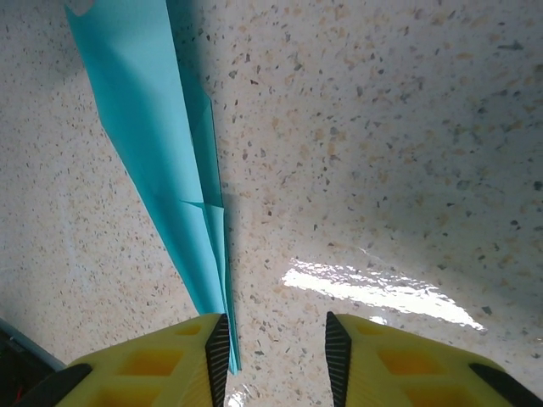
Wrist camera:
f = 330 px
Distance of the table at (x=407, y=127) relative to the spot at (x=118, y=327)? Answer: Approximately 238 mm
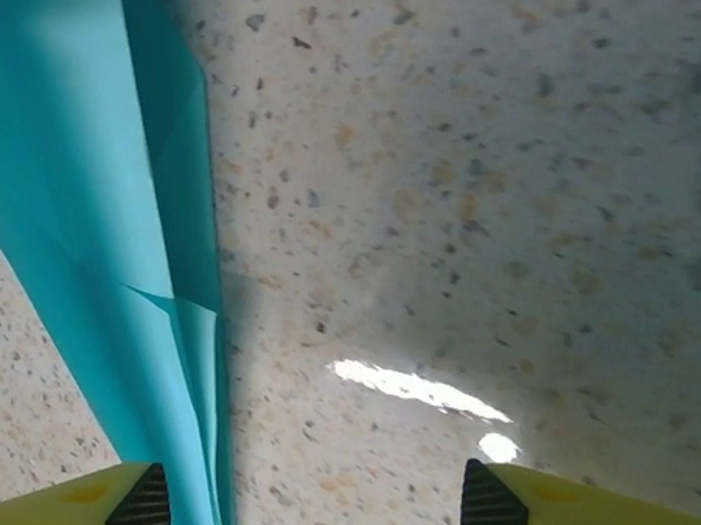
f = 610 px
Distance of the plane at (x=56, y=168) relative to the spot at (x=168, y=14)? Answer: Approximately 41 mm
